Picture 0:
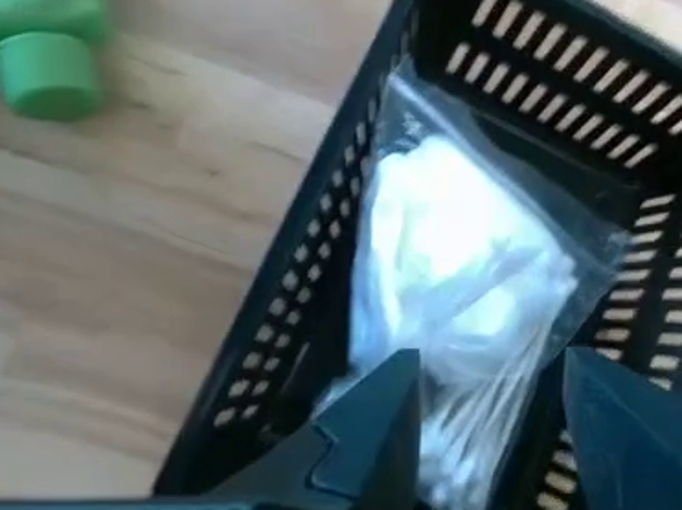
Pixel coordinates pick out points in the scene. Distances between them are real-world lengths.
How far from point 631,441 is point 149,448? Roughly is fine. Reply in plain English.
That's roughly 146 millimeters.
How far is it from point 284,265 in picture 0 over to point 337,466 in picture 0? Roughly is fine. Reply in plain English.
It's about 74 millimeters.
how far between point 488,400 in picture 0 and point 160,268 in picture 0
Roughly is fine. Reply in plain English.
roughly 105 millimeters
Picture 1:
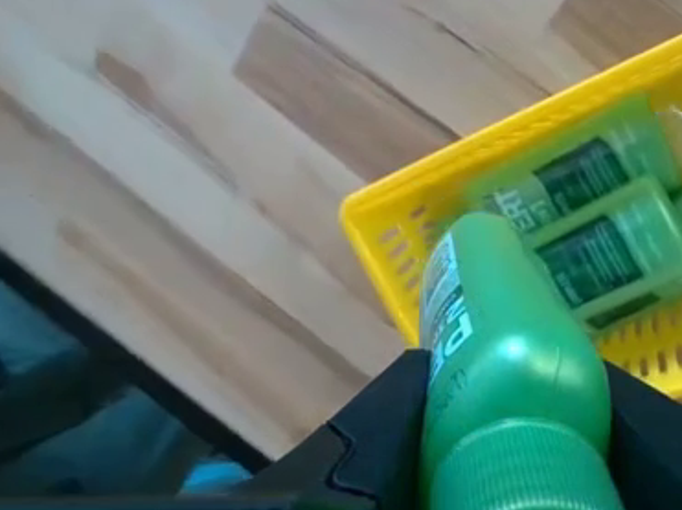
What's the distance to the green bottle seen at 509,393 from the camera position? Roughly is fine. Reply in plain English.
Somewhere near 71 millimeters.
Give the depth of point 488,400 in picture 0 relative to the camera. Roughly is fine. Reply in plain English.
About 140 millimeters.
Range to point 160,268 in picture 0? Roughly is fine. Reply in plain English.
Around 189 millimeters.
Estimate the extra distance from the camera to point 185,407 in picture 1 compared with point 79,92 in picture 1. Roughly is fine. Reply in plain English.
Roughly 55 millimeters farther from the camera.
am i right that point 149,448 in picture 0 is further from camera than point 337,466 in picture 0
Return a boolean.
true
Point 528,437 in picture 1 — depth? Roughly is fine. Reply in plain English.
Around 66 millimeters.
